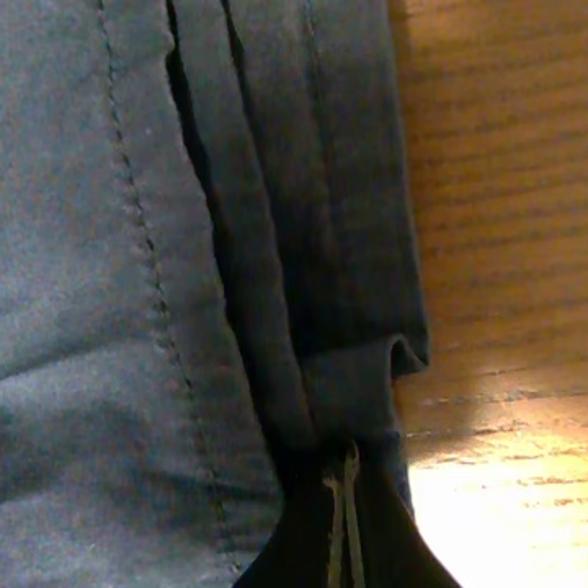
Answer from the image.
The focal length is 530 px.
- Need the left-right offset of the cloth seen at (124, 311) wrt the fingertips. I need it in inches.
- Left 1.5 inches
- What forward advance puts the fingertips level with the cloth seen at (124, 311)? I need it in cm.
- 1.0 centimeters
